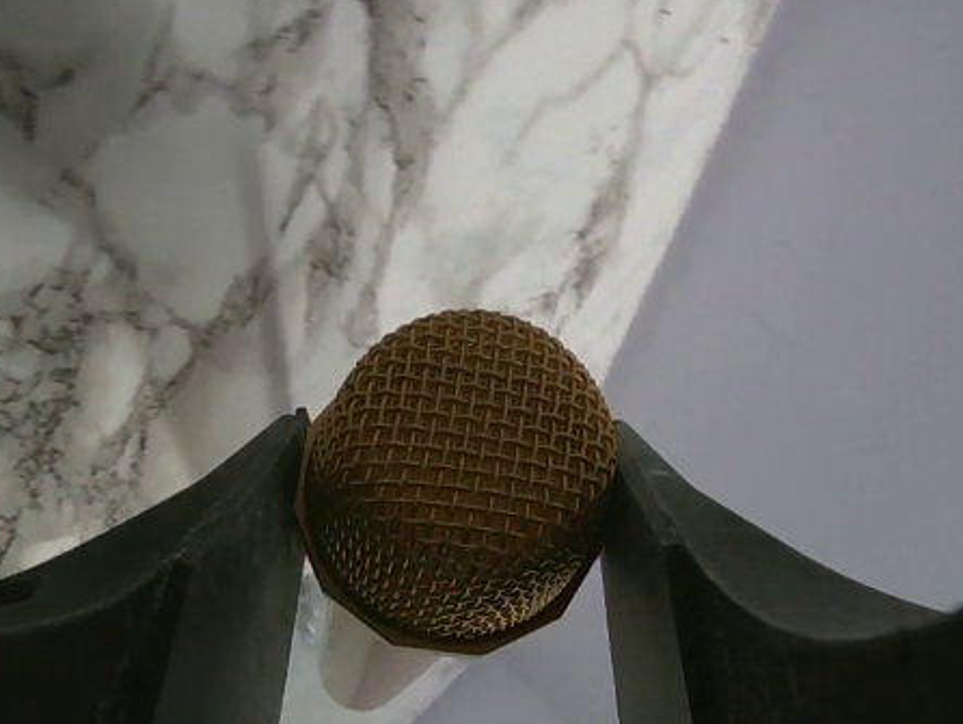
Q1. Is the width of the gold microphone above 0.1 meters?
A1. no

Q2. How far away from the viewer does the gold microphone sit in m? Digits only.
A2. 0.116

